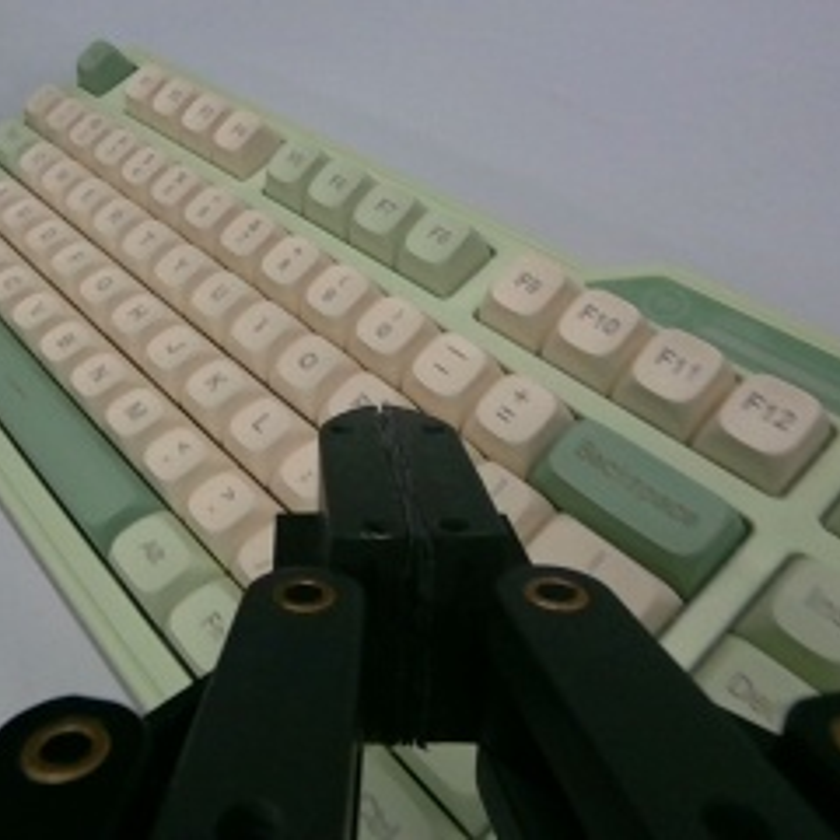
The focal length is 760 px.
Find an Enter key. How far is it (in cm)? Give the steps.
Position in the image: (652, 512)
Edge pixels: (611, 540), (664, 466)
Apparent size = √((664 − 611)² + (540 − 466)²) = 91 px
Real size ≈ 1.7 cm
Distance = focal length × real size / apparent size = 760 × 1.7 / 91 = 14.2 cm
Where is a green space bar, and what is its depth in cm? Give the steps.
Position in the image: (106, 498)
Edge pixels: (8, 432), (59, 389)
Apparent size = √((59 − 8)² + (432 − 389)²) = 67 px
Real size ≈ 1.7 cm
Distance = focal length × real size / apparent size = 760 × 1.7 / 67 = 19.3 cm
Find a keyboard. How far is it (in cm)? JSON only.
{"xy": [162, 281], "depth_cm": 21.4}
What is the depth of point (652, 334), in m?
0.159
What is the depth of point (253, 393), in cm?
18.3
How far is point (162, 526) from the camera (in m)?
0.167
